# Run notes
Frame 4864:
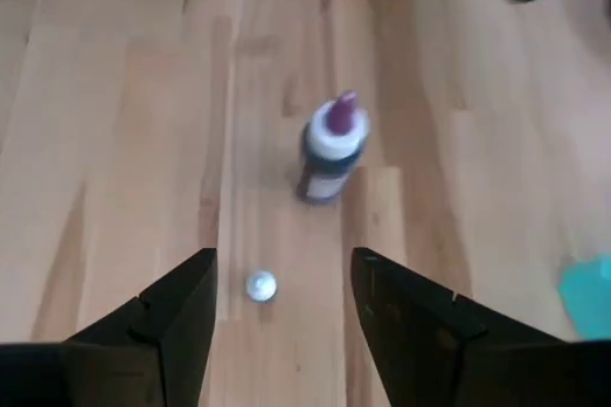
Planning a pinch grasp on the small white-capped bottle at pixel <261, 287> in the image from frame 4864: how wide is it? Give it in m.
Around 0.019 metres across.
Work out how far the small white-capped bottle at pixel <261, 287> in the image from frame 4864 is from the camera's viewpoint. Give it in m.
Its depth is about 0.226 metres.
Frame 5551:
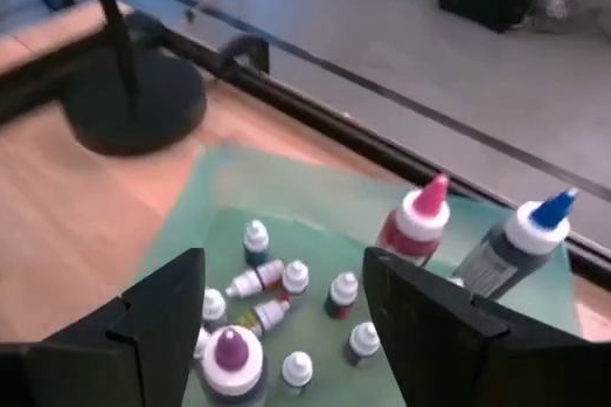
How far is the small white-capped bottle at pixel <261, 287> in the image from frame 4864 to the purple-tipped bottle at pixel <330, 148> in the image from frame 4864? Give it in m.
approx 0.092 metres
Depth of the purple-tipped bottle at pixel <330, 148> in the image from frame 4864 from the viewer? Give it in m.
About 0.190 metres from the camera.
